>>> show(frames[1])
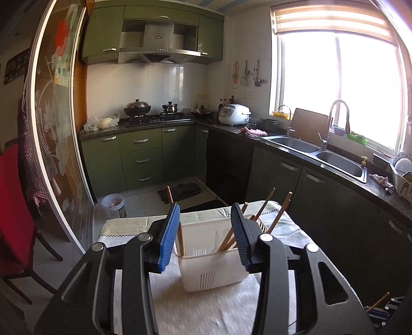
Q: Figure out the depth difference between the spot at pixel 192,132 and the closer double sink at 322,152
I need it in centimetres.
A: 89
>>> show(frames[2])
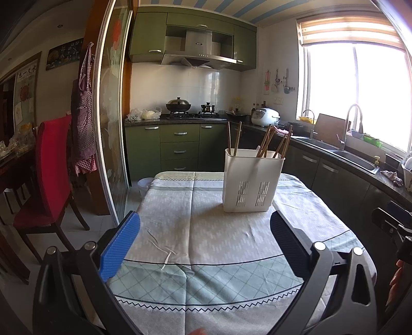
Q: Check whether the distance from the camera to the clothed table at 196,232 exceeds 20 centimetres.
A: yes
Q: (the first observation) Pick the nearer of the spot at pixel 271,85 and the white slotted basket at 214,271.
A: white slotted basket at 214,271
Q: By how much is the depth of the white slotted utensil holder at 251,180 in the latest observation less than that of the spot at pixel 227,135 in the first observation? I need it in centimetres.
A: 96
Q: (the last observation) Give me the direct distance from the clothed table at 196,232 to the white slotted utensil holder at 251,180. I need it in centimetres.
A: 18
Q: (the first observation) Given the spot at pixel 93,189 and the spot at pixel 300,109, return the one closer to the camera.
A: spot at pixel 300,109
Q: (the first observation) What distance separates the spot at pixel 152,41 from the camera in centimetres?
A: 132
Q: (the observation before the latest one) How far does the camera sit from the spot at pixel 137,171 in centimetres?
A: 164
